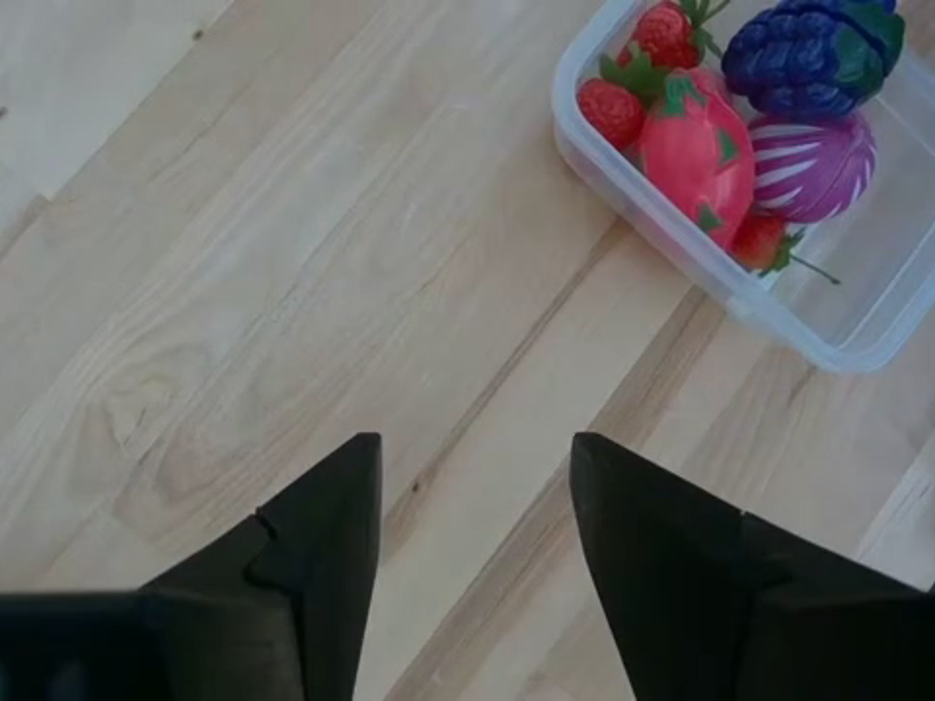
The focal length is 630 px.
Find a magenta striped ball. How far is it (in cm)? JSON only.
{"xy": [815, 156], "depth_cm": 24.8}
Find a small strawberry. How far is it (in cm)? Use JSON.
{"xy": [762, 244], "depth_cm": 27.0}
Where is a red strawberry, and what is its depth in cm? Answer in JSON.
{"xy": [610, 108], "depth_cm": 25.2}
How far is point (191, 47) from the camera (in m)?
0.263
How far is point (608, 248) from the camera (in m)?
0.284
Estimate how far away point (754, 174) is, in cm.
25.2
